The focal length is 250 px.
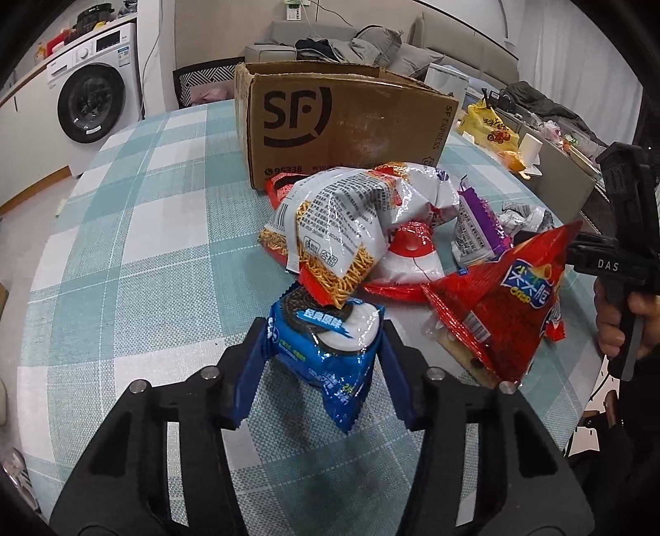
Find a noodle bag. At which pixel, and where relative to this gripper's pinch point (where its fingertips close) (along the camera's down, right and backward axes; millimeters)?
(338, 231), offset (-48, 8, 9)

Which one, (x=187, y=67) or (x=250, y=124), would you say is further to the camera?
(x=187, y=67)

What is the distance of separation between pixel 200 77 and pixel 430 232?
85.56 inches

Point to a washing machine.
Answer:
[91,107]

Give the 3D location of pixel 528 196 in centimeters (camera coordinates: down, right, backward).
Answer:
(-10.9, 36.0, -32.8)

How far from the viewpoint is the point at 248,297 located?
0.553 feet

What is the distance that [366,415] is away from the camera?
0.125 meters

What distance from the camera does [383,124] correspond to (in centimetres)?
21.5

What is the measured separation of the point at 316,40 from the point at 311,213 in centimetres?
199.1

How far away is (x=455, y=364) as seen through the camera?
0.149 meters

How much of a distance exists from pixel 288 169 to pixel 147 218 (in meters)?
0.150

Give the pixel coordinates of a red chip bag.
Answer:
(507, 305)

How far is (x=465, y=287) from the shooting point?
140mm

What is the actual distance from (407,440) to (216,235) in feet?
0.685

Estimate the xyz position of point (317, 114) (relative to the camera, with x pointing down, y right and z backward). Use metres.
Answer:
(-0.121, -0.005, -0.190)

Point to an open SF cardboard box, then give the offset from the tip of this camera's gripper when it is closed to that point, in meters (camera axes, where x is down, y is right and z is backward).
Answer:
(347, 124), offset (-0.155, 0.022, -0.075)

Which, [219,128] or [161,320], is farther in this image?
[219,128]

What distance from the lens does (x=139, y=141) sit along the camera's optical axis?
320mm

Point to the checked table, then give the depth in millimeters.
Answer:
[136, 231], 195 millimeters

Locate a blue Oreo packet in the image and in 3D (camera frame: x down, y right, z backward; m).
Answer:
(326, 342), at (0.035, 0.001, -0.100)

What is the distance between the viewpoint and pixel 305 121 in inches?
7.58

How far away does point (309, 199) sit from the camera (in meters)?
0.128

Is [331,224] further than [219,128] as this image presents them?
No
